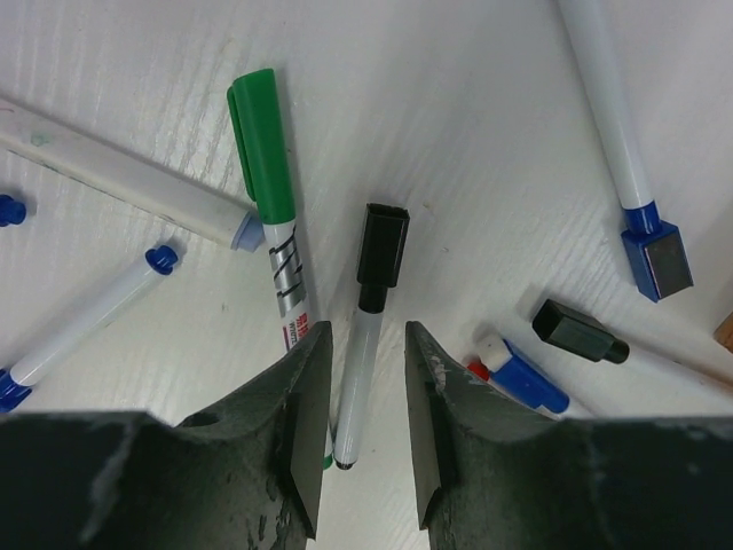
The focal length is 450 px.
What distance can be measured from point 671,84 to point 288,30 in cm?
11.1

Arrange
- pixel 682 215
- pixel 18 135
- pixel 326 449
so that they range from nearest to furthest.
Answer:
pixel 18 135 → pixel 682 215 → pixel 326 449

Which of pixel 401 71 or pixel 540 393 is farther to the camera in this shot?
pixel 540 393

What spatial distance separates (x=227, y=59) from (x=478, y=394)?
108mm

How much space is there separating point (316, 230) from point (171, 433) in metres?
0.108

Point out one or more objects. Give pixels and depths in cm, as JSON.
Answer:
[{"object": "loose black cap", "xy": [577, 330], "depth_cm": 14.7}, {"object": "slim pen", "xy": [363, 344], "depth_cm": 15.1}, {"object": "white table", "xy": [481, 103], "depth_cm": 12.9}, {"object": "green-capped pen", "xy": [275, 212], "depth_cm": 12.9}, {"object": "blue-capped pen", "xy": [617, 132], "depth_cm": 12.8}]

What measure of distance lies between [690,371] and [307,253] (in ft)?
0.479

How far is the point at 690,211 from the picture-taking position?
0.145 metres

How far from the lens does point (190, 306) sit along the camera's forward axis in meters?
0.150

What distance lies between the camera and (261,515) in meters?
0.061

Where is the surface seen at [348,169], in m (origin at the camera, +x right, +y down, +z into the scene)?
(-0.007, -0.032, 0.135)

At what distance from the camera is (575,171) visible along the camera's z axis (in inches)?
5.43

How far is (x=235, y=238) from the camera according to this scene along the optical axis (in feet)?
0.426

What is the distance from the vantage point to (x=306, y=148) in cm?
13.2

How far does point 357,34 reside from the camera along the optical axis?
121 mm

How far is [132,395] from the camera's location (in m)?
0.163

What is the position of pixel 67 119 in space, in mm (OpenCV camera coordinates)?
(-87, -44, 126)

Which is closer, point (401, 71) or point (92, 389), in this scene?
point (401, 71)
